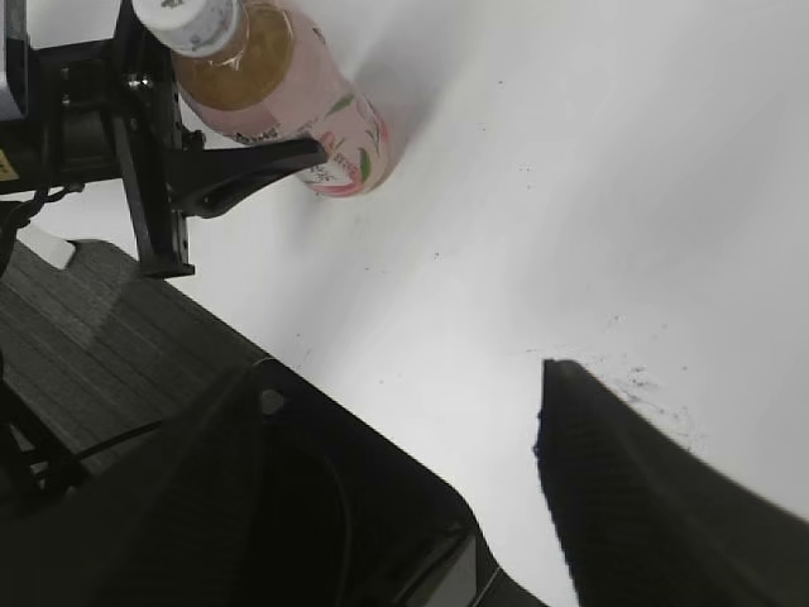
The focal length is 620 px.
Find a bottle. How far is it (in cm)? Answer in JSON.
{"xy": [259, 76], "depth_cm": 24.8}
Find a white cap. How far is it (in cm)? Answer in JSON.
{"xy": [195, 28], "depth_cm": 22.2}
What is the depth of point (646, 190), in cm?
37.3
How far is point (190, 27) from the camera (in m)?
0.221
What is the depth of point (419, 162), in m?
0.417
